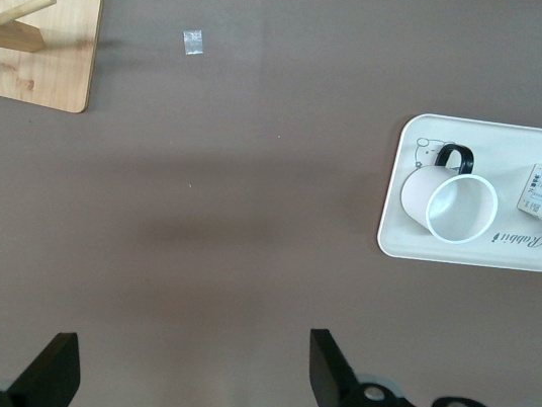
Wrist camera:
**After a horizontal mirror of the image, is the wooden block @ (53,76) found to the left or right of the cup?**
Right

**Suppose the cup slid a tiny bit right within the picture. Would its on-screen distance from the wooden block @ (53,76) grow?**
Yes

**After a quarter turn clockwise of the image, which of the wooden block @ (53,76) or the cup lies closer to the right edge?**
The wooden block

